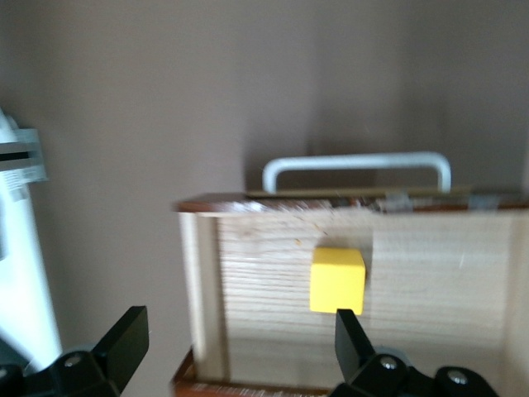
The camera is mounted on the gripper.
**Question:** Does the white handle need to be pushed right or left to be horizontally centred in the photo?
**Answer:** Left.

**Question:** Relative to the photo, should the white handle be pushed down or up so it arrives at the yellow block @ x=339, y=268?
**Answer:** Down.

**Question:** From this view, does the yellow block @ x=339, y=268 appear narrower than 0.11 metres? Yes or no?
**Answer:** Yes.

